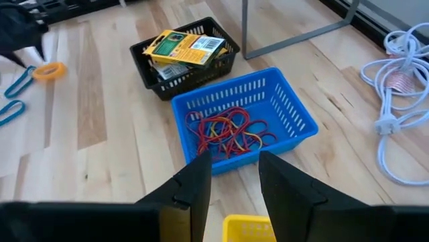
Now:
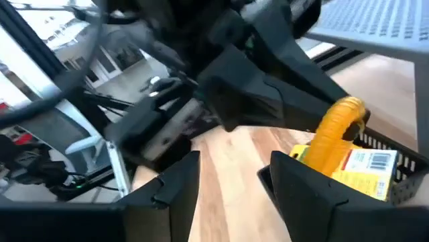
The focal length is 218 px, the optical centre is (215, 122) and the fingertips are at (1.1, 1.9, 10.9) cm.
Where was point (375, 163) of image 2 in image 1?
[209, 44]
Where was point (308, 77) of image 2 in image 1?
out of view
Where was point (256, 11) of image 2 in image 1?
out of view
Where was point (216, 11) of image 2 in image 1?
out of view
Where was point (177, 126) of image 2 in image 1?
out of view
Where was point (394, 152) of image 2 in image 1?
[222, 40]
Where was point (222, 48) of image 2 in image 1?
out of view
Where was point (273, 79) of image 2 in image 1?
out of view
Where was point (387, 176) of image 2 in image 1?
[211, 52]
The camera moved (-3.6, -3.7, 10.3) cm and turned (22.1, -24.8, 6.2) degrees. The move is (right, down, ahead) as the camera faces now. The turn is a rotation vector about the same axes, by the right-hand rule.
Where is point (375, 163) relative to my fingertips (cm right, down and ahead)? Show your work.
In image 1: (209, 44)
Lens distortion: small
Corrected for the turn = (209, 44) rotated by (-22.1, 24.8, -6.2) degrees = (303, 126)
Disparity in x = 303 - 375 = -72 px
Pixels from centre = 303 - 215 = 88 px
Depth = (focal length * move right - pixels from centre * move ahead) / disparity = (218 * (-3.6) - 88 * 10.3) / (-72) = (-784.8 - 906.4) / (-72) = -1691.2 / (-72) = 23.5 cm
Right of the camera ~ 17.5 cm
Down from the camera ~ 4.4 cm
From the fingertips = (right, down, depth) - fingertips = (17.5, 4.4, 23.5) - (1.1, 1.9, 10.9) = (16.4, 2.5, 12.6) cm
Between the fingers? no
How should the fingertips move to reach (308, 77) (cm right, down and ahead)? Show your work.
In image 1: out of view, so can't triangulate
Depth ~ 11.2 cm
Right of the camera = (x - centre x) * depth / focal length = (308 - 215) * 11.2 / 218 = 4.8 cm
Down from the camera = (y - centre y) * depth / focal length = (77 - 122) * 11.2 / 218 = -2.3 cm
From the fingertips = (right, down, depth) - fingertips = (4.8, -2.3, 11.2) - (1.1, 1.9, 10.9) = (3.7, -4.2, 0.3) cm
Between the fingers? no
